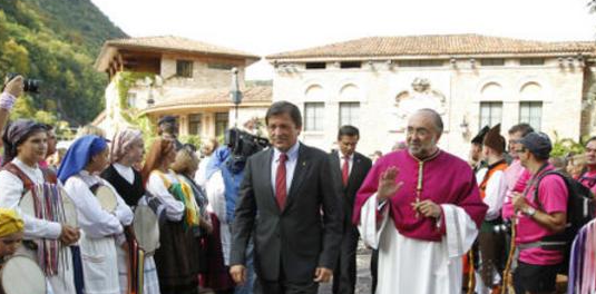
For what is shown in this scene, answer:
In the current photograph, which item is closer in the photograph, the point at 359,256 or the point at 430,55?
the point at 359,256

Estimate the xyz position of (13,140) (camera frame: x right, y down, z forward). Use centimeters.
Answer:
(-202, -4, 357)

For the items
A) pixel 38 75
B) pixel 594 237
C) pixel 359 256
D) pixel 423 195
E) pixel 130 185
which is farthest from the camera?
pixel 38 75

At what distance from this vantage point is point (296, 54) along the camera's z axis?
1208 inches

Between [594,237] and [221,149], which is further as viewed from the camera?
[221,149]

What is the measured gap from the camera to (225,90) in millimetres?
35276

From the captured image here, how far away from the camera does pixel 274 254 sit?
3681 mm

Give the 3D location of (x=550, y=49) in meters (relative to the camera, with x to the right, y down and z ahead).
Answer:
(13.44, -5.18, 27.27)

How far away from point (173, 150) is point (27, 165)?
1.98m

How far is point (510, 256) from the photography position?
4.43 meters

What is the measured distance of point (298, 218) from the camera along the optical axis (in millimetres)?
3696

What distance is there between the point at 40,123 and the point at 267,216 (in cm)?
182

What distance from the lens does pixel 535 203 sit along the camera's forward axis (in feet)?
13.9

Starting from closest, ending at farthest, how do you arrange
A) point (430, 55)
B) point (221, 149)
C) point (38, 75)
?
point (221, 149) → point (430, 55) → point (38, 75)

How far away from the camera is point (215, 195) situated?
6.47m

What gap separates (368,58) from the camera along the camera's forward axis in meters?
29.6

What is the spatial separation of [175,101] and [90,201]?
30.6m

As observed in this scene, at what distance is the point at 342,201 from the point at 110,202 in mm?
1906

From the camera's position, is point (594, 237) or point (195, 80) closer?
point (594, 237)

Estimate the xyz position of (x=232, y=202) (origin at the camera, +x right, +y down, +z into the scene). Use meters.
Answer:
(-0.83, 0.69, 6.34)

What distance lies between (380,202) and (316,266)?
0.66 meters

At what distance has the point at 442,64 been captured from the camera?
94.5ft

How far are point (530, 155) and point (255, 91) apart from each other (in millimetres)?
29927
